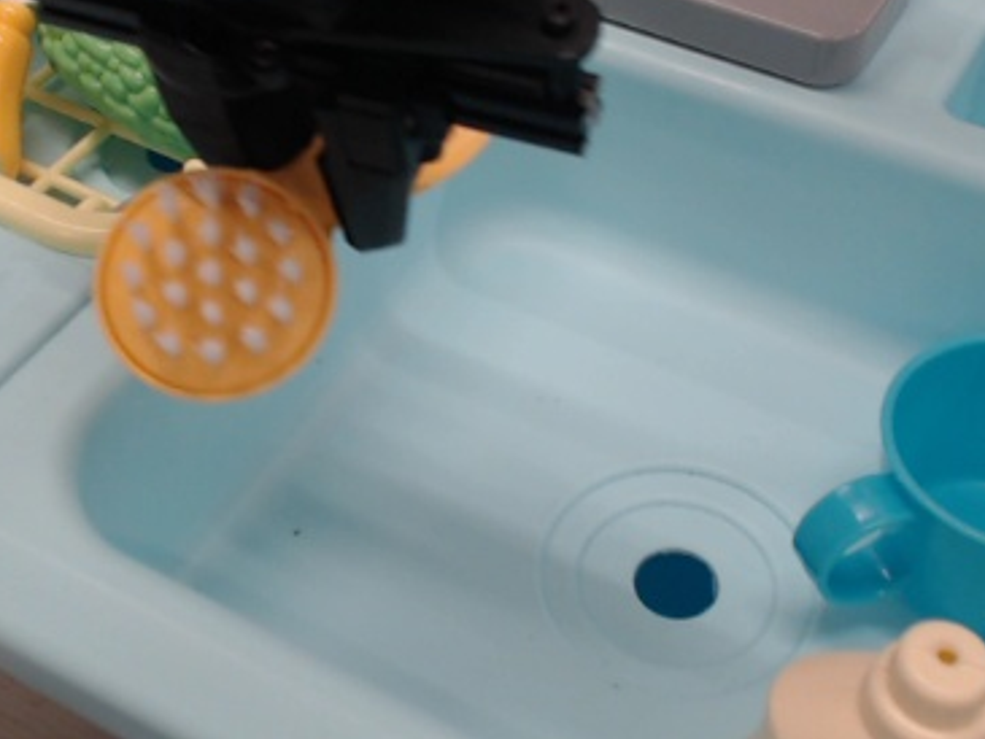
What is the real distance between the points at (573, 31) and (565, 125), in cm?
2.0
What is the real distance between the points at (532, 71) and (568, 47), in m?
0.021
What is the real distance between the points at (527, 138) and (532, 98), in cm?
0.9
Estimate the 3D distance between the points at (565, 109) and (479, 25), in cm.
2.2
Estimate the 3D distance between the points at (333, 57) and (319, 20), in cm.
2.1
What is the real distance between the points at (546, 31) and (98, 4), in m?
0.083
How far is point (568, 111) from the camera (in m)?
0.262
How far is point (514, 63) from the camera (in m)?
0.267
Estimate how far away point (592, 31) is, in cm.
24.7
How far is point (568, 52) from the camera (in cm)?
24.5
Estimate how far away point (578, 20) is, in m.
0.248
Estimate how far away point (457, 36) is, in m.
0.248
